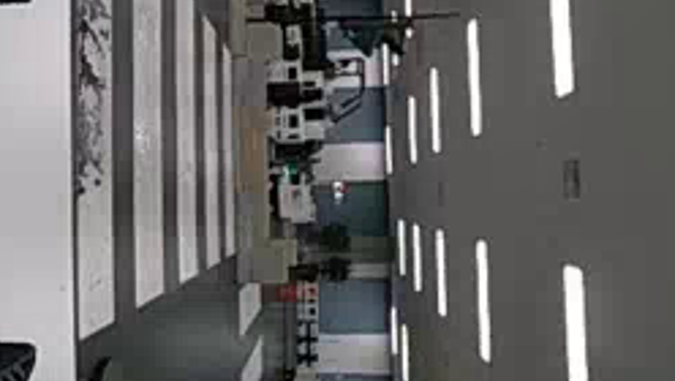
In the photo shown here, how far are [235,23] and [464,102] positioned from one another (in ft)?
9.281

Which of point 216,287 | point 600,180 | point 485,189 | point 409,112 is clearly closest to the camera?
point 600,180

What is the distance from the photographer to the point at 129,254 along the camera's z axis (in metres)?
3.016

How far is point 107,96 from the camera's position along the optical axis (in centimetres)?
273.7

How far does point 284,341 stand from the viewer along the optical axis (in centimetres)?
1270.4

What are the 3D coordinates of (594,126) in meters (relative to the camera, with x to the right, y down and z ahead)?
(1.554, -0.399, 3.872)

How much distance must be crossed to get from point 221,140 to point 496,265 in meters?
2.979

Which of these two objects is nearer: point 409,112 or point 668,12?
point 668,12

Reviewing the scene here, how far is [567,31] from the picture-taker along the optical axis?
4209 mm

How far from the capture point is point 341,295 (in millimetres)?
13489

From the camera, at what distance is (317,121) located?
10.171m

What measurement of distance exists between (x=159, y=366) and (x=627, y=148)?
297.8cm

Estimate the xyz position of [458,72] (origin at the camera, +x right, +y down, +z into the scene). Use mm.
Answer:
(1442, -1455, 7460)

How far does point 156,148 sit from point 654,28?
2.768m

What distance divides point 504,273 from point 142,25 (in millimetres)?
4096

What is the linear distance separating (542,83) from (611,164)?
4.026 ft

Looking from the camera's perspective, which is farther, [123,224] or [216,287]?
[216,287]

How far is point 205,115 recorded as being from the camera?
5.042 meters

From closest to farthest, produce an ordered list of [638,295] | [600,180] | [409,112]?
1. [638,295]
2. [600,180]
3. [409,112]

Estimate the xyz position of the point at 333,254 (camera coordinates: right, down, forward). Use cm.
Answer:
(-14.7, 141.9, 1338.4)

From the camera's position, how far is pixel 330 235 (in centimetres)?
1333.9

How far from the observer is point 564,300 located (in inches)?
175.19

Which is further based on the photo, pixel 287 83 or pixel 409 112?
pixel 409 112
